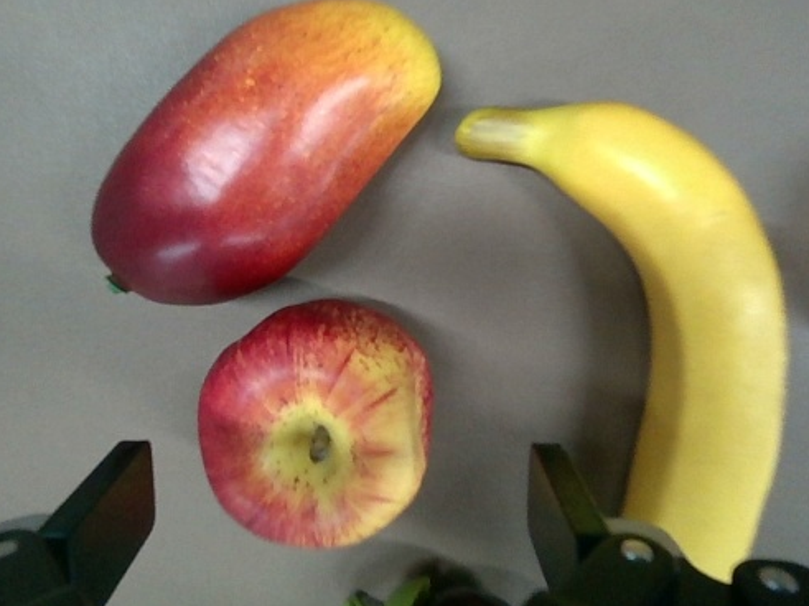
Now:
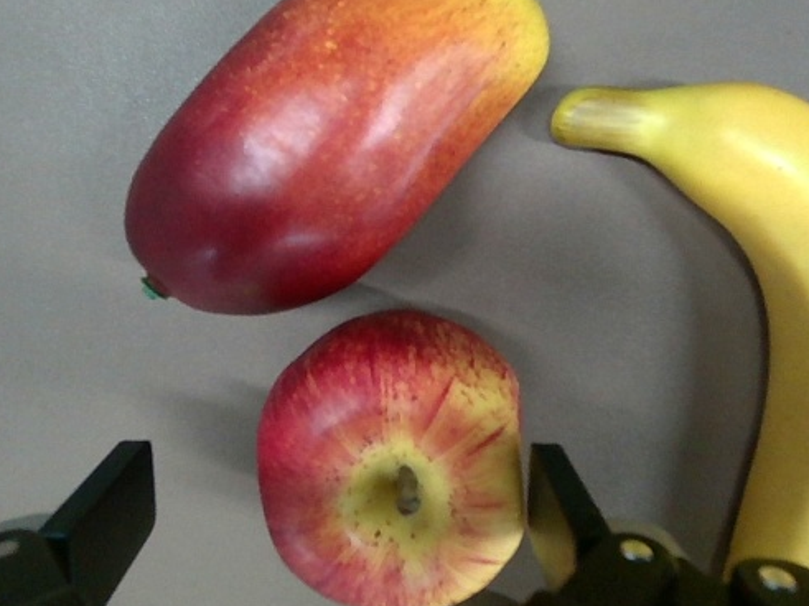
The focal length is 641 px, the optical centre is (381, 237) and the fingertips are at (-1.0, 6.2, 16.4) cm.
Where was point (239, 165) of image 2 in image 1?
[178, 181]
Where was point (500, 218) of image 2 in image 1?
[417, 220]
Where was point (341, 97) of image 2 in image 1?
[259, 124]
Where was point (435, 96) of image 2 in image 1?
[337, 121]
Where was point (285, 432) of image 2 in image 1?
[218, 396]
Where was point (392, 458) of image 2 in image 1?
[308, 417]
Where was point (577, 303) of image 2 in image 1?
[485, 291]
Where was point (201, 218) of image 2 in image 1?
[150, 225]
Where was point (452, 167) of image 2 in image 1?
[359, 178]
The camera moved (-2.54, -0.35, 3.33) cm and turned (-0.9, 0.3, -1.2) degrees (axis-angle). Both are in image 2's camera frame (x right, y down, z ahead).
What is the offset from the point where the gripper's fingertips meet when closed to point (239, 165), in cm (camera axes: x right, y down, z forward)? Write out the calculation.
In image 1: (178, 181)
Lens distortion: small
Corrected for the turn = (178, 181) rotated by (0.9, -0.3, 1.2) degrees = (175, 166)
Shift in x = 175 - 239 = -64 px
Pixels from centre = 175 - 381 = -206 px
Depth = (focal length * move right - pixels from centre * move ahead) / shift = (641 * (-2.54) - (-206) * 3.33) / (-64) = (-1628.14 - (-685.98)) / (-64) = -942.16 / (-64) = 14.7 cm
Right of the camera = (x - centre x) * depth / focal length = (239 - 381) * 14.7 / 641 = -3.3 cm
Down from the camera = (y - centre y) * depth / focal length = (165 - 237) * 14.7 / 641 = -1.7 cm
Offset = (right, down, depth) - fingertips = (-3.3, -1.7, 14.7) - (-1.0, 6.2, 16.4) = (-2.3, -7.9, -1.7) cm
Would the fingertips close on that exact spot? no
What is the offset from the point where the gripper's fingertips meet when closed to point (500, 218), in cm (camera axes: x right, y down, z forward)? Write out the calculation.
In image 1: (417, 220)
Lens distortion: small
Corrected for the turn = (417, 220) rotated by (0.9, -0.3, 1.2) degrees = (414, 211)
Shift in x = 414 - 500 = -86 px
Pixels from centre = 414 - 381 = 33 px
Depth = (focal length * move right - pixels from centre * move ahead) / shift = (641 * (-2.54) - 33 * 3.33) / (-86) = (-1628.14 - 109.89) / (-86) = -1738.03 / (-86) = 20.2 cm
Right of the camera = (x - centre x) * depth / focal length = (500 - 381) * 20.2 / 641 = 3.8 cm
Down from the camera = (y - centre y) * depth / focal length = (218 - 237) * 20.2 / 641 = -0.6 cm
Offset = (right, down, depth) - fingertips = (3.8, -0.6, 20.2) - (-1.0, 6.2, 16.4) = (4.8, -6.8, 3.8) cm
Would the fingertips close on that exact spot? no
